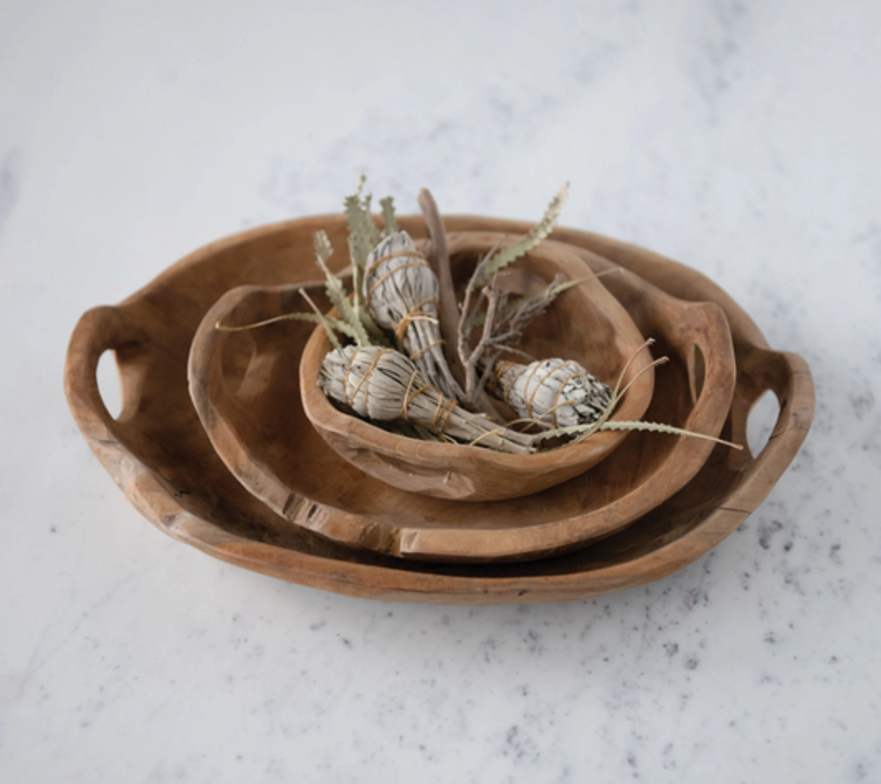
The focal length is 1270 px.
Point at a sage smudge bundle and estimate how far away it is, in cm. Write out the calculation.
Pixel: (407, 397)
Opposite edges: (324, 361), (529, 452)
Size in pixels = √((529 − 324)² + (452 − 361)²) = 224 px
True size ≈ 13.3 cm
Distance from the camera = focal length × true size / size in pixels = 1270 × 13.3 / 224 = 75.4 cm
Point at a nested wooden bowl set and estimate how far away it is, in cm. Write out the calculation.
Pixel: (409, 493)
Opposite edges: (71, 407), (799, 440)
Size in pixels = √((799 − 71)² + (440 − 407)²) = 729 px
True size ≈ 44.3 cm
Distance from the camera = focal length × true size / size in pixels = 1270 × 44.3 / 729 = 77.2 cm
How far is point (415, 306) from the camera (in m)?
0.794
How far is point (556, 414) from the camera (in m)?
0.760
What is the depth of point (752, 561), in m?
0.807
